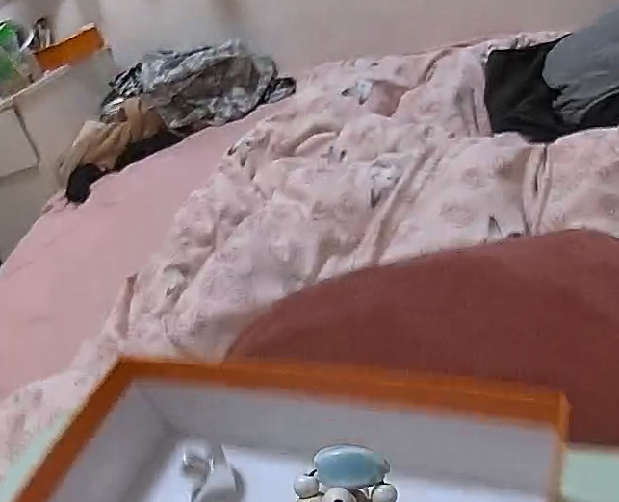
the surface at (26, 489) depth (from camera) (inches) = 9.9
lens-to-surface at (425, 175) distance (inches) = 28.7
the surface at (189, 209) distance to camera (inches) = 35.6
